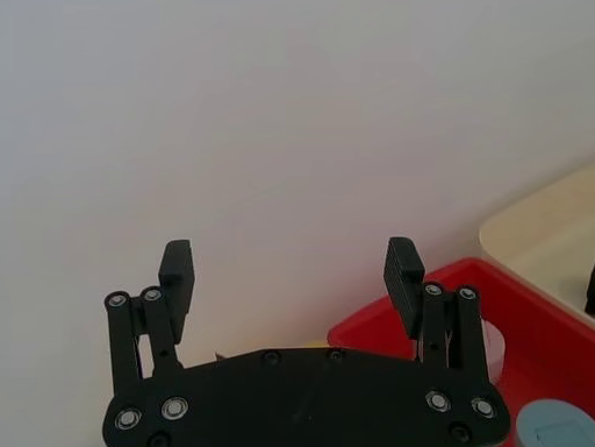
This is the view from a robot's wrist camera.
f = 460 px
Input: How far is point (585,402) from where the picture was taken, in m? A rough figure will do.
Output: About 0.40 m
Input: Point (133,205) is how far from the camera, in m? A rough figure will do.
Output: About 0.34 m
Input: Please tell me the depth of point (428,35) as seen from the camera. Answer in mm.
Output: About 413 mm
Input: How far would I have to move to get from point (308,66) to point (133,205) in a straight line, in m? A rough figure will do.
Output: About 0.18 m
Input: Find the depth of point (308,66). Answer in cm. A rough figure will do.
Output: About 37 cm
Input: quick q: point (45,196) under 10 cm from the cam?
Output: No
